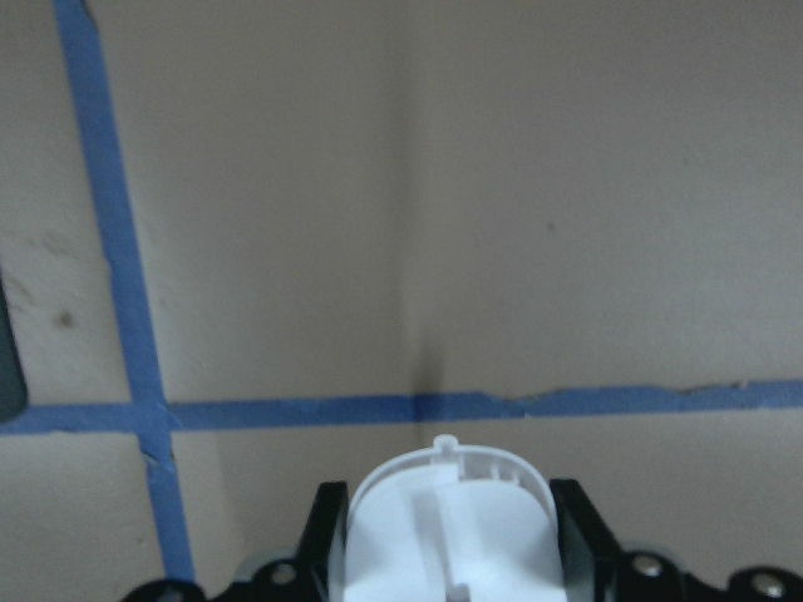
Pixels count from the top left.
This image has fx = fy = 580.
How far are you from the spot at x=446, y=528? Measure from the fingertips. ~2.3cm
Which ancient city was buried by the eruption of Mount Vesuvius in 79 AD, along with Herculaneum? Pompeii
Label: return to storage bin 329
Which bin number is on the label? Bin 329
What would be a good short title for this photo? Gripper above a marked surface
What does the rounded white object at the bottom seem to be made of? It seems to be made of smooth plastic.
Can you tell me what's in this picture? A rounded white object sits between black gripper fingers above a dull beige surface crossed by blue lines, with the edge of something dark at the left.
